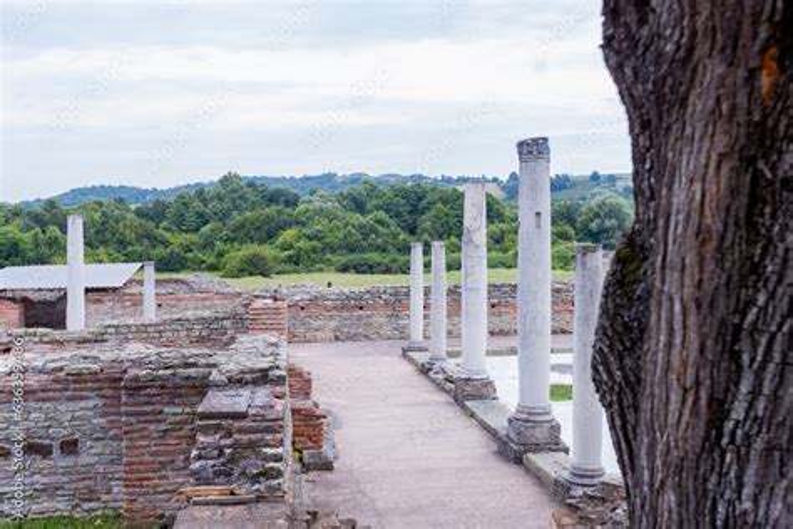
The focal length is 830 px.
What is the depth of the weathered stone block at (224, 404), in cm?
552.9
